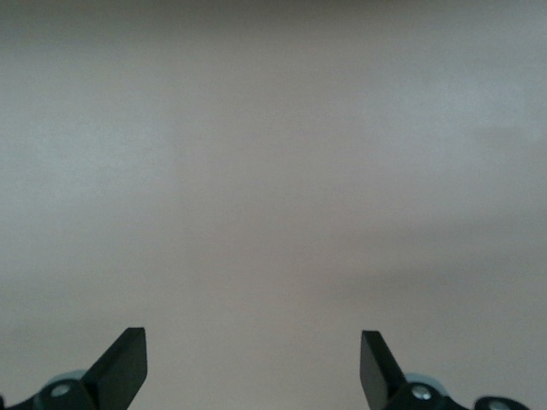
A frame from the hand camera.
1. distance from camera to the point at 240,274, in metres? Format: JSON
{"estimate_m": 0.568}
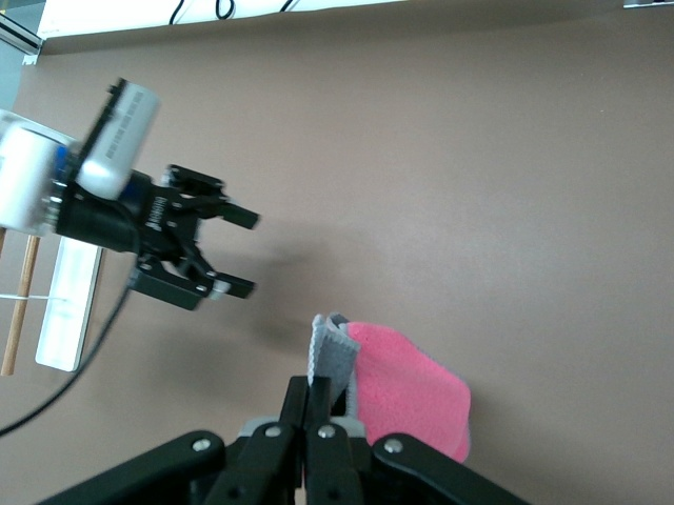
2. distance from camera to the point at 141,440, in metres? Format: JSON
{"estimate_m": 0.636}
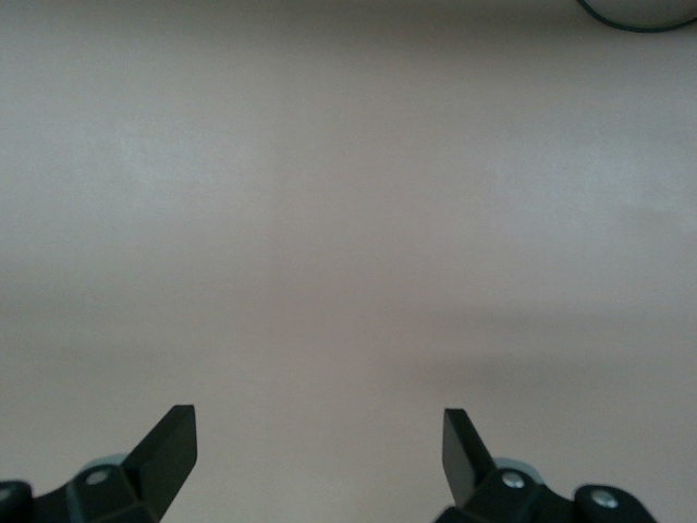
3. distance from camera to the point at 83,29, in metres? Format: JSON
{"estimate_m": 0.528}
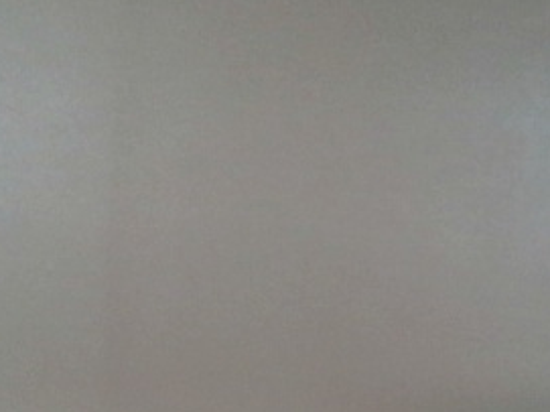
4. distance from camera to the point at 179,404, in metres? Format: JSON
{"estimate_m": 0.555}
